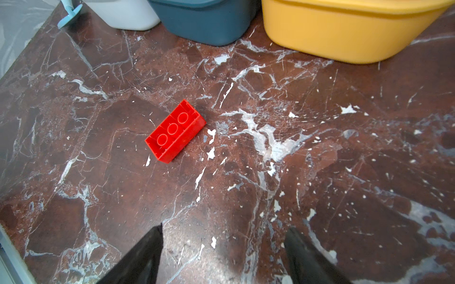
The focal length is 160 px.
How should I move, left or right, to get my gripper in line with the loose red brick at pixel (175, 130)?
Left
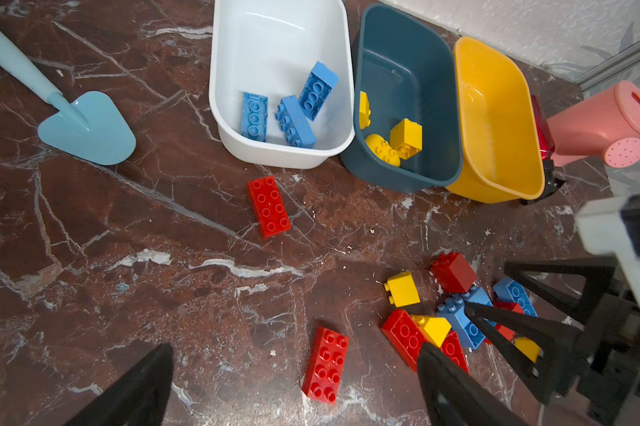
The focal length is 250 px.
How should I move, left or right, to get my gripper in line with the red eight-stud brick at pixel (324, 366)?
Right
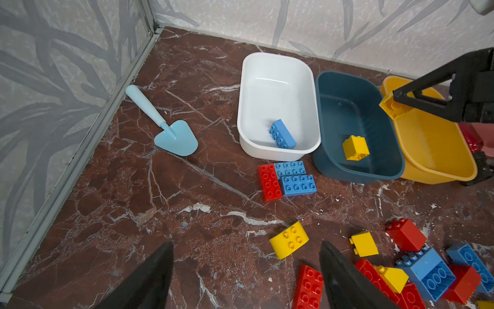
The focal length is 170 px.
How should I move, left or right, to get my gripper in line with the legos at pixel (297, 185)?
Right
